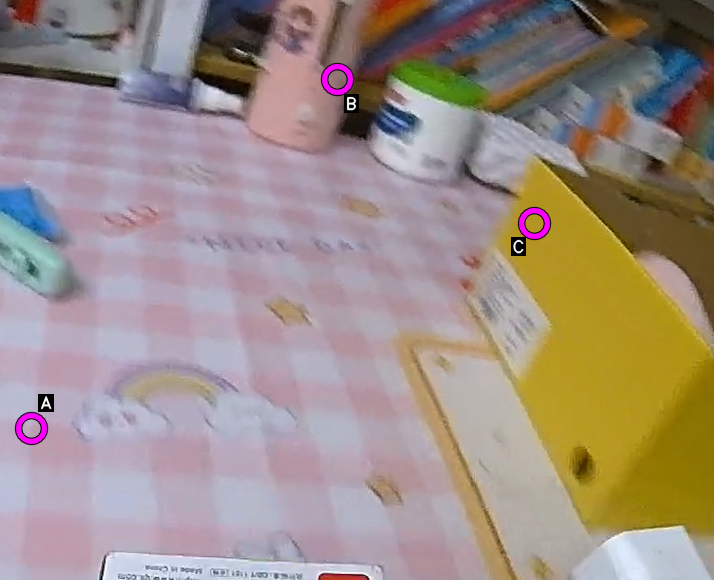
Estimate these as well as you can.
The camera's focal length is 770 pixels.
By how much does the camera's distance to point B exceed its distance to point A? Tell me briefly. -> Estimated 37.8 centimetres.
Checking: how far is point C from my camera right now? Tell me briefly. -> Somewhere near 48.2 centimetres.
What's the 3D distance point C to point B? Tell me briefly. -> Close to 28.1 centimetres.
